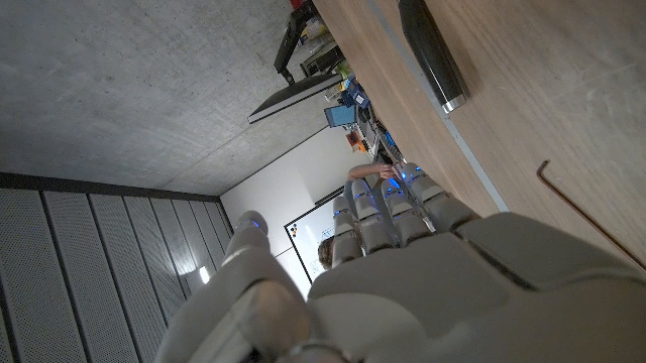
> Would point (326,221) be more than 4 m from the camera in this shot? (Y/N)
N
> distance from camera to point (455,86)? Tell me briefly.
About 0.23 m.
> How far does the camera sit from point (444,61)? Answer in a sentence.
It's 0.23 m away.
